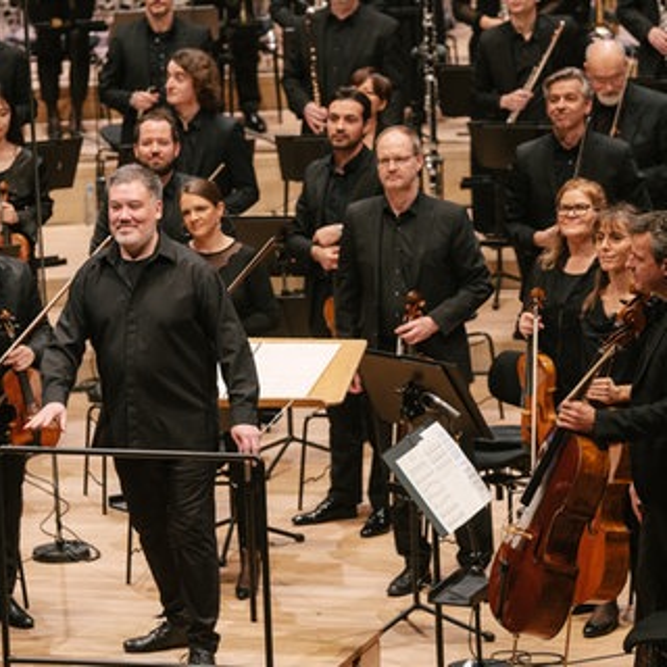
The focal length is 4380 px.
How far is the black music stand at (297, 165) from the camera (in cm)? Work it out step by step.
Opposite edges: (285, 134), (285, 214)
Actual size ≈ 32.6 cm
Apparent size = 214 - 134 = 80 px
Depth = focal length * actual size / apparent size = 4380 * 32.6 / 80 = 1784.8 cm
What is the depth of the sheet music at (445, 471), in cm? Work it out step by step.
Opposite edges: (406, 435), (470, 521)
Actual size ≈ 27.6 cm
Apparent size = sqrt((470 - 406)^2 + (521 - 435)^2) = 107 px
Depth = focal length * actual size / apparent size = 4380 * 27.6 / 107 = 1129.8 cm
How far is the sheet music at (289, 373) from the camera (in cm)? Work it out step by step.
Opposite edges: (250, 346), (339, 346)
Actual size ≈ 28.1 cm
Apparent size = 339 - 250 = 89 px
Depth = focal length * actual size / apparent size = 4380 * 28.1 / 89 = 1382.9 cm
